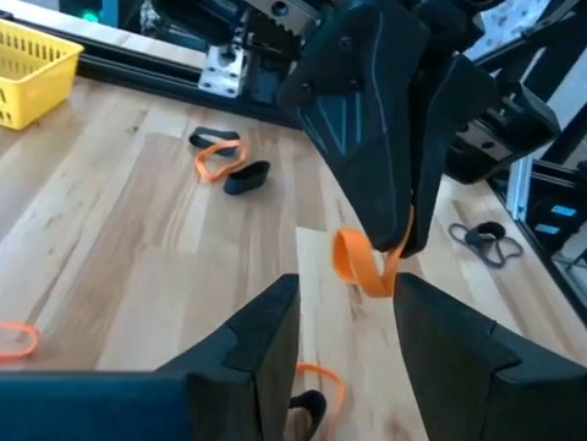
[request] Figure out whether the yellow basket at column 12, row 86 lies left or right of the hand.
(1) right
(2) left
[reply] (2) left
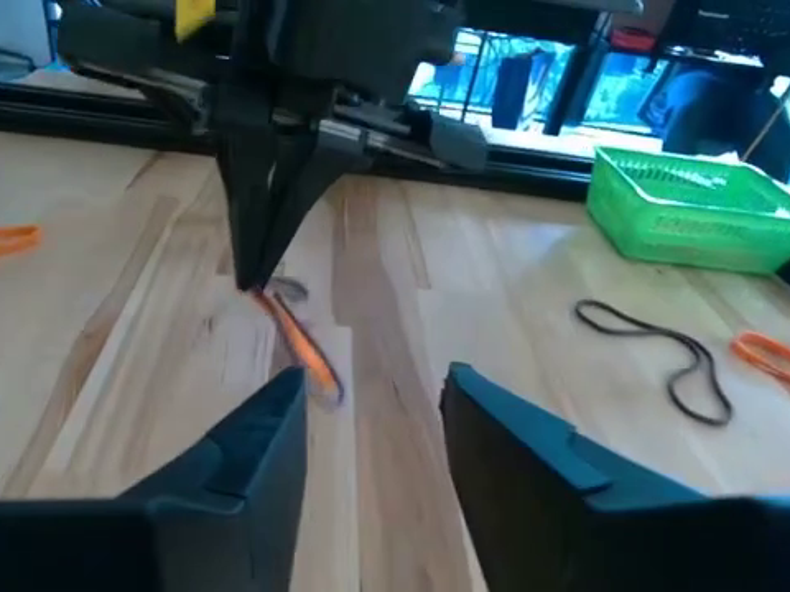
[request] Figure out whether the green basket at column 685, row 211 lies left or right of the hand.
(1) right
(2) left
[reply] (1) right
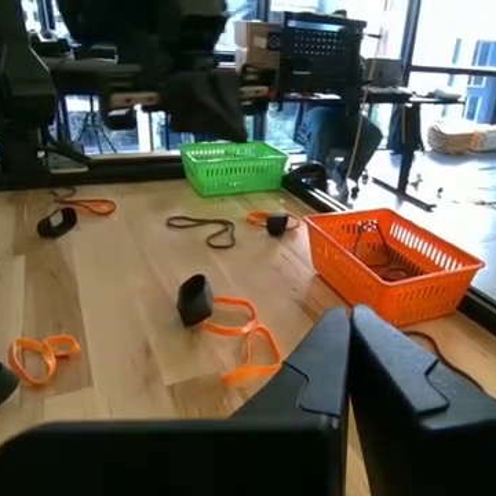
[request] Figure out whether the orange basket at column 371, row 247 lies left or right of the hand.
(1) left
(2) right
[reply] (2) right
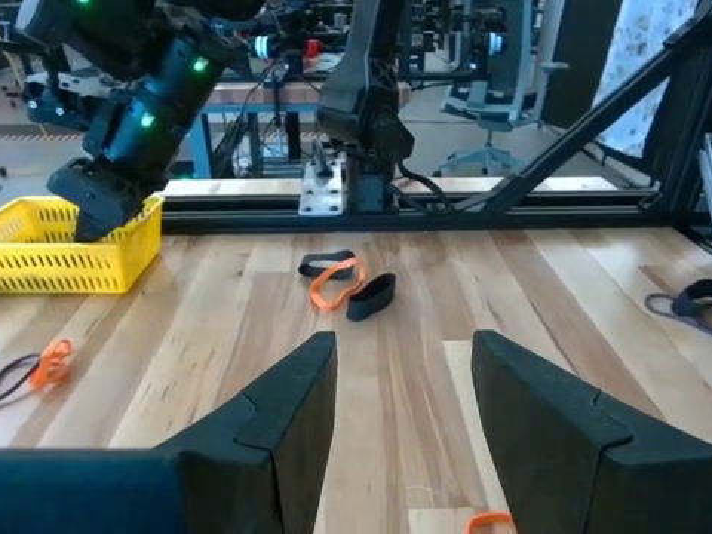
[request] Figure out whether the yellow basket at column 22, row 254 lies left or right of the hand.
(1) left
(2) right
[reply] (1) left
